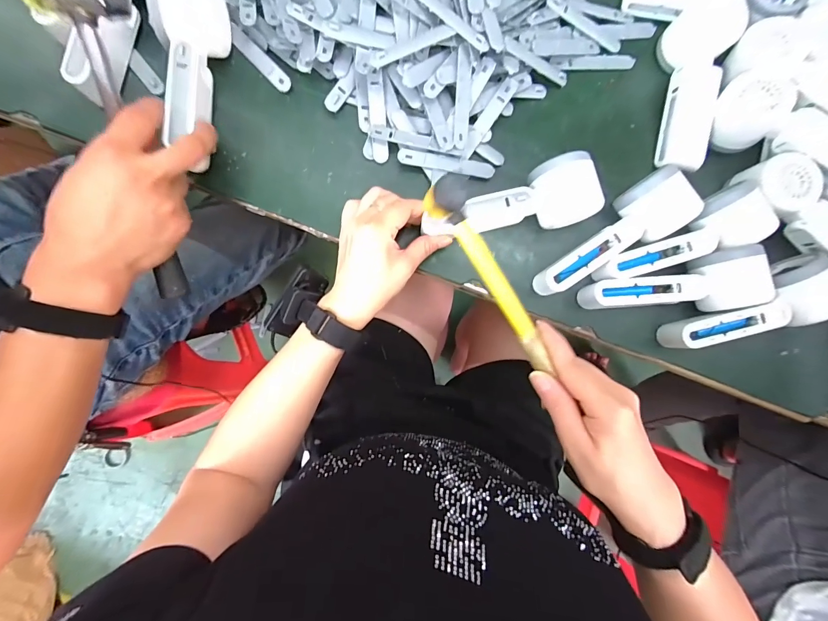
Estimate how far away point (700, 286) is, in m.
0.329
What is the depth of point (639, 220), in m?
0.328
